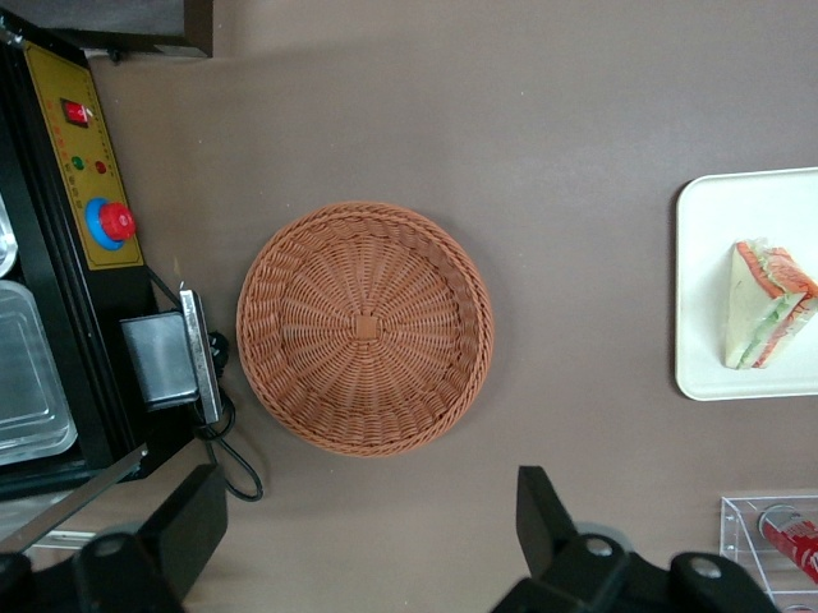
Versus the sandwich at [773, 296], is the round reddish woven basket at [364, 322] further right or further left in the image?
left
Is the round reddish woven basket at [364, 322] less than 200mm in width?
no
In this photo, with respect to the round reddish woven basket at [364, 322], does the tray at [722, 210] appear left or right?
right
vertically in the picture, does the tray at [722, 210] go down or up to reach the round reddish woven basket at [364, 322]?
down
